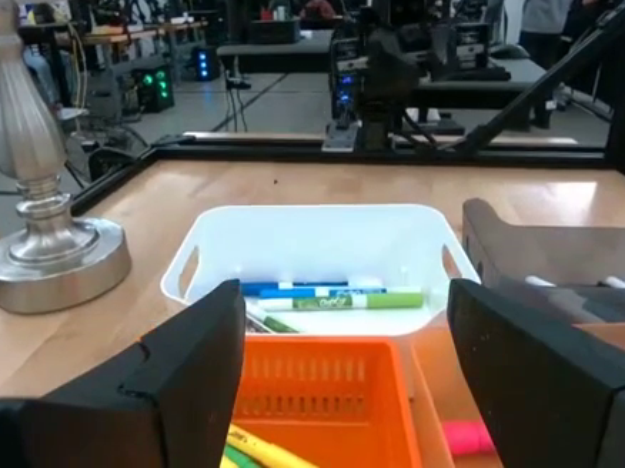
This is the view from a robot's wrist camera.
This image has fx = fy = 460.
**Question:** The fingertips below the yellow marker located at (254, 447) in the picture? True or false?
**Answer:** False.

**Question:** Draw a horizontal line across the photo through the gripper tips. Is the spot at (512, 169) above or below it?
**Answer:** Above.

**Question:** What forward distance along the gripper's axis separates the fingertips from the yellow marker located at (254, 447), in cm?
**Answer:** Roughly 9.0 cm.

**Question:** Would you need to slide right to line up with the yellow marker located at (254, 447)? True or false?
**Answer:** False.

